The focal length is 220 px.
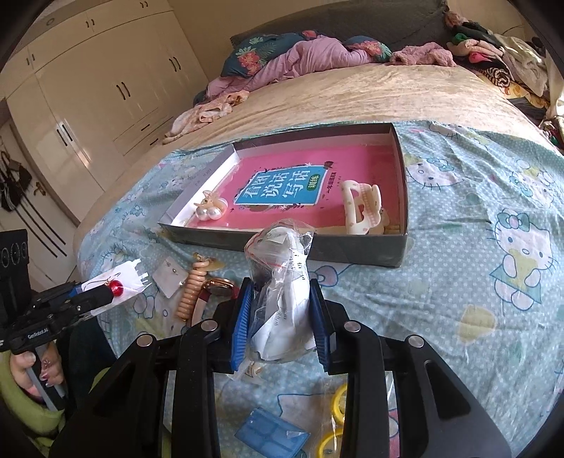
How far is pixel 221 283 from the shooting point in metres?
0.189

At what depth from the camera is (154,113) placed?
73.59 inches

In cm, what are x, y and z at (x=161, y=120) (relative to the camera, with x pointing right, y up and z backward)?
(-136.9, 127.4, -197.7)

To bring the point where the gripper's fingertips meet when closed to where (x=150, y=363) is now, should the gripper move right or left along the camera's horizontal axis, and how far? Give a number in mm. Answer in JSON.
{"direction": "left", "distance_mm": 44}

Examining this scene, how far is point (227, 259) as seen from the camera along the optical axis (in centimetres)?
23.5

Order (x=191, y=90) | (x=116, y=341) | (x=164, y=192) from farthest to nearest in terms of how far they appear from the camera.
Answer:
(x=191, y=90) > (x=164, y=192) > (x=116, y=341)

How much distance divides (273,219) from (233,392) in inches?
7.46

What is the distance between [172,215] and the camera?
297 mm

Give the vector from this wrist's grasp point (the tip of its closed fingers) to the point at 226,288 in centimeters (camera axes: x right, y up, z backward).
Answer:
(-5.1, -1.7, -6.4)

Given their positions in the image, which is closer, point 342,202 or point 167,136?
point 342,202

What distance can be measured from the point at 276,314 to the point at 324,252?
0.100m

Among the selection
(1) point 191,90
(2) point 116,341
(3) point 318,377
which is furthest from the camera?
(1) point 191,90

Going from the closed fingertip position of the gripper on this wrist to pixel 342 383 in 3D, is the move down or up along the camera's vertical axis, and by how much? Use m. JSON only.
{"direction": "down", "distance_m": 0.073}

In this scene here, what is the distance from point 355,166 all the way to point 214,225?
0.685ft

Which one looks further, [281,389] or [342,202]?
[342,202]

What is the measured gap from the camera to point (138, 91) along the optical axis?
1.592 m

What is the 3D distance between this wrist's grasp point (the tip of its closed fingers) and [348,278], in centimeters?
7.2

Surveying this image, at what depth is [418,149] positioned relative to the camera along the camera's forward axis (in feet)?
0.858

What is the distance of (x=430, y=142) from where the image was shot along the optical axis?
26.0 cm

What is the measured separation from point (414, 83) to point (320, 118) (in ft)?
1.564

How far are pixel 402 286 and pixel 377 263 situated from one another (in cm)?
3.0

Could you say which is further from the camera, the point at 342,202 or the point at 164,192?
the point at 164,192

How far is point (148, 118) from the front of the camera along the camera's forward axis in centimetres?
182.7

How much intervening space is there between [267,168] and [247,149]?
85mm

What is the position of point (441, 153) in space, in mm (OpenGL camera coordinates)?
(239, 116, -239)

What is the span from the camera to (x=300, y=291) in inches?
3.82

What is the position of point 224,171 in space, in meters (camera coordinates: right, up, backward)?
(-0.105, 0.114, -0.388)
